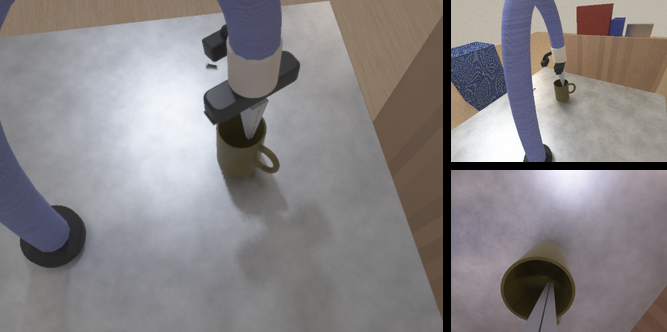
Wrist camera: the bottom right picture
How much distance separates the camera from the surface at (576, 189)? Somewhere near 6.5in.
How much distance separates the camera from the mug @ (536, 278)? Somewhere near 7.2in.
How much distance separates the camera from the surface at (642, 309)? Somewhere near 8.7in.
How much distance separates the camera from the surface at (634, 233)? Somewhere near 7.2in.
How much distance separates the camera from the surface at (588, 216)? Somewhere near 6.8in.
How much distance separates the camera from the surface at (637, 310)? Somewhere near 8.7in.
